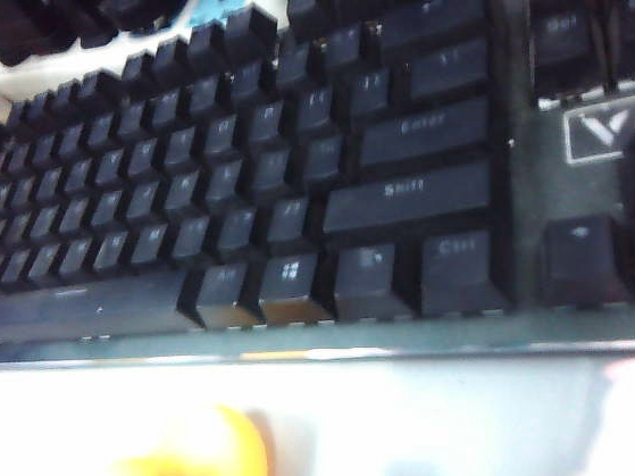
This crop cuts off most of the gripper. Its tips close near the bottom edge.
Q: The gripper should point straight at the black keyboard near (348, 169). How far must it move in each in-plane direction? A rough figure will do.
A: 1 cm to the right, then 3 cm up
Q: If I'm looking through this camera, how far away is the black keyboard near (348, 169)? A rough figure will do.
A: 15 cm
